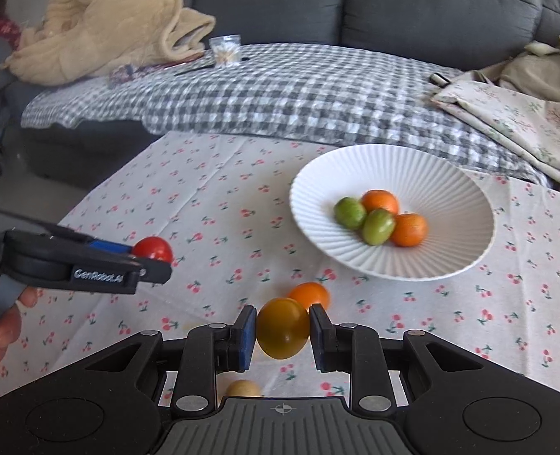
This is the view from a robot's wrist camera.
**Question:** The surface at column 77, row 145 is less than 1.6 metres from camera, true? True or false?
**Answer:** true

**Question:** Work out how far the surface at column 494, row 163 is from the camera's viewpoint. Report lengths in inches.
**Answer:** 14.1 inches

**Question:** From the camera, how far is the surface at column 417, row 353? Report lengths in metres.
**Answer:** 0.074 metres

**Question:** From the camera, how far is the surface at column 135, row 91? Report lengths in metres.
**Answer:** 0.658 metres

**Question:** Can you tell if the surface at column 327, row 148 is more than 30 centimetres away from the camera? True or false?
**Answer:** true

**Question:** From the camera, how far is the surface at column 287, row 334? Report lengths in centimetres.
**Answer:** 12.5 centimetres

